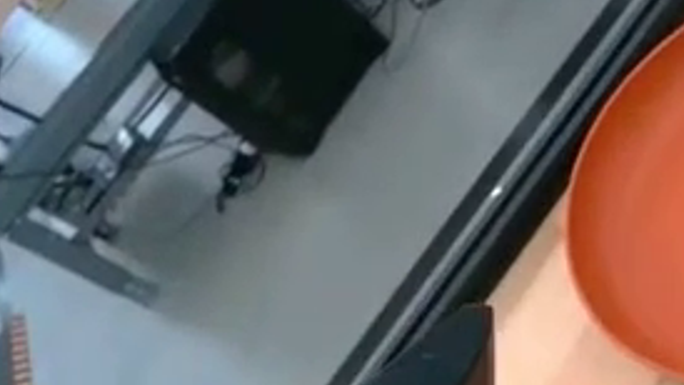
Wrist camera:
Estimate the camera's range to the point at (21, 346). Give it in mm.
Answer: Approx. 3230 mm
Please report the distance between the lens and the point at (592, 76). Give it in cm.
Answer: Approx. 42.0 cm
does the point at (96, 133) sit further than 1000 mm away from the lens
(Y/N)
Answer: Y
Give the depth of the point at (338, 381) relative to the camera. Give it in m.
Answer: Approx. 1.861 m
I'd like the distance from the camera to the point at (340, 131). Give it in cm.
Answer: Approx. 244.1 cm
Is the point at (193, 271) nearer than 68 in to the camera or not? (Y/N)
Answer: N
